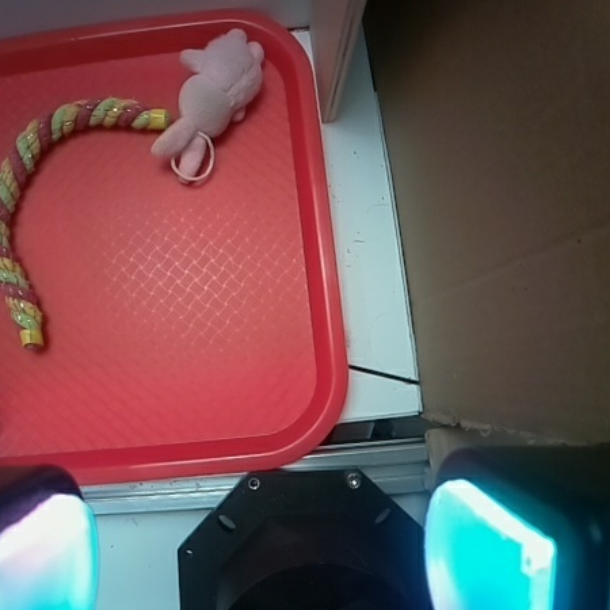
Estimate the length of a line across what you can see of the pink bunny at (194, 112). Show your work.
True span ~ 10.4 cm
Opposite edges: (164, 159), (245, 34)
Span in pixels = sqrt((245 - 164)**2 + (159 - 34)**2) = 149 px
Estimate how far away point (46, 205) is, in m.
0.308
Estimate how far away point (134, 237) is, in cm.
30.4
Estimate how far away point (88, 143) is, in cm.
31.1
